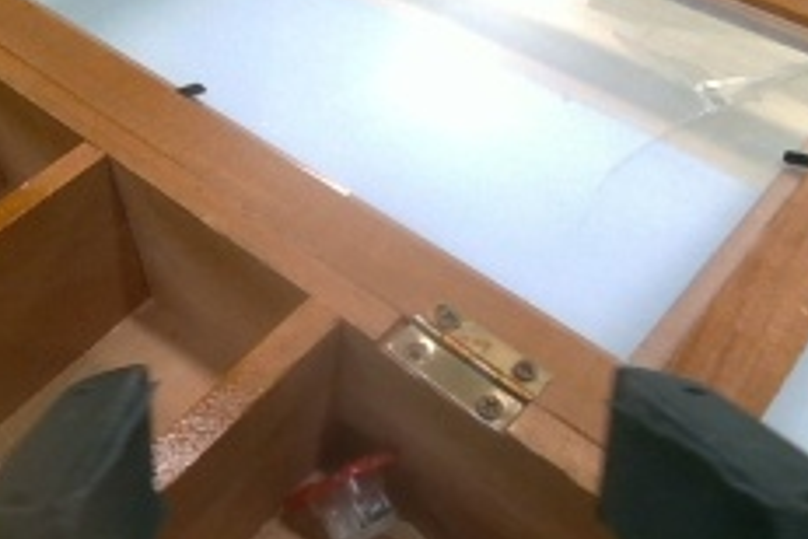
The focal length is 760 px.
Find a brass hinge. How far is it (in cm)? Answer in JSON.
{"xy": [442, 344], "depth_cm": 12.9}
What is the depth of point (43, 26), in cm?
18.5
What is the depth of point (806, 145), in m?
0.182
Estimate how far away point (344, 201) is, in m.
0.152
